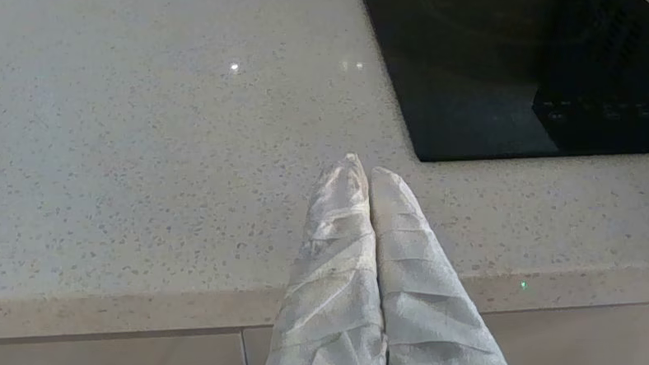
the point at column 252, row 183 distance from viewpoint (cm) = 35.8
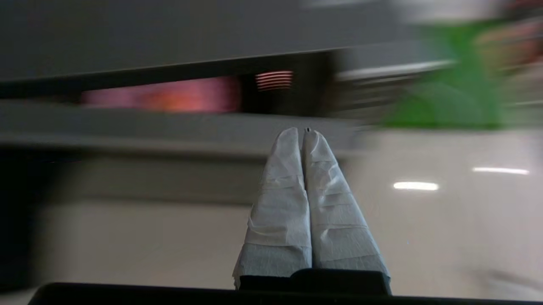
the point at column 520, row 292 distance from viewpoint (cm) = 46.0
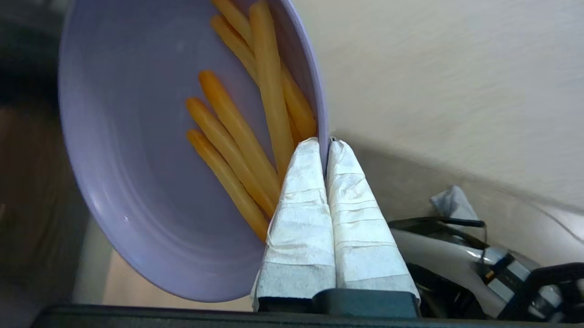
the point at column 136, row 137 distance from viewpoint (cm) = 19.4
